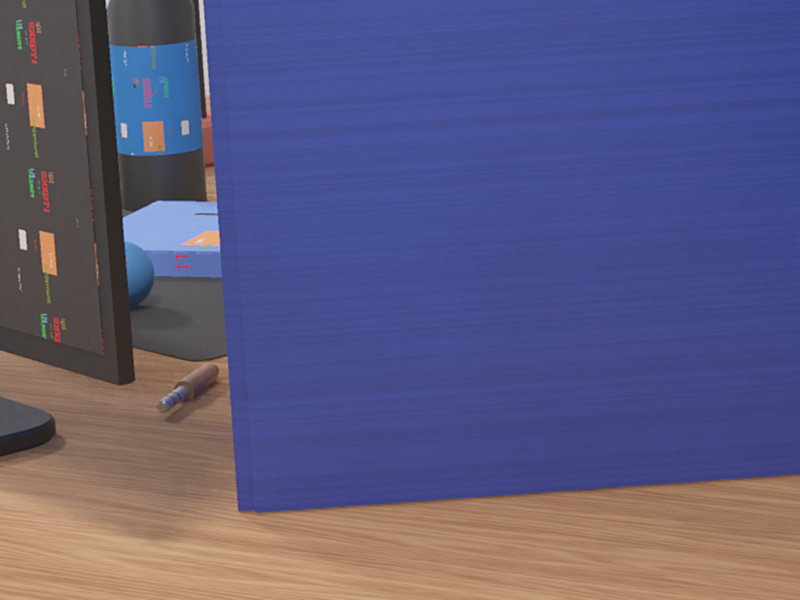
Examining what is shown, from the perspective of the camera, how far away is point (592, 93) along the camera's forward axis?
1.101 meters

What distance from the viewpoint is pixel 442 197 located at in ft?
3.628

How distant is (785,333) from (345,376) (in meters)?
0.191

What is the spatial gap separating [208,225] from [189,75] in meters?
0.166

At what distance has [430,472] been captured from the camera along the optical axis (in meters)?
1.133

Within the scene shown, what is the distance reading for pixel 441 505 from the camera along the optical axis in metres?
1.131

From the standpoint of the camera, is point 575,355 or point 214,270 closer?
point 575,355

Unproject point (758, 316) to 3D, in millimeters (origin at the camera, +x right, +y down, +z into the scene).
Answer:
(154, 7, 1128)

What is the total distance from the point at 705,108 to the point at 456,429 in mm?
173

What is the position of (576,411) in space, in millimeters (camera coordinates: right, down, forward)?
(76, 48, 1131)

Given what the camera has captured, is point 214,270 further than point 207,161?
No

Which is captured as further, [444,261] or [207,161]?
[207,161]

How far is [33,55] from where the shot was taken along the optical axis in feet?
3.478

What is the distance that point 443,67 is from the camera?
109.4 cm

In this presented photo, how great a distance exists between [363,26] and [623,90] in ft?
0.370

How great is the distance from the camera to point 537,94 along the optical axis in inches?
43.27

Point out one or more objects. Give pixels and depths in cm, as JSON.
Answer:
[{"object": "plug", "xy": [190, 386], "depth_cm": 131.7}]

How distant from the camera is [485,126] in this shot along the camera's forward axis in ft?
3.611
